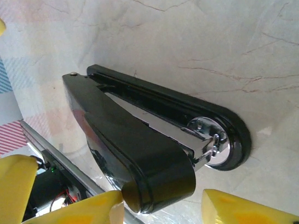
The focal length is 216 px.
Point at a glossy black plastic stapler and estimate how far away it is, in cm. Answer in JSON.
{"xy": [135, 152], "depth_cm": 8.6}
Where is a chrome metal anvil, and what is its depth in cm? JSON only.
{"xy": [213, 146], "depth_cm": 11.6}
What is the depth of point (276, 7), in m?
0.08
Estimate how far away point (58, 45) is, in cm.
24.1
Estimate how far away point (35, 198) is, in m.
0.38
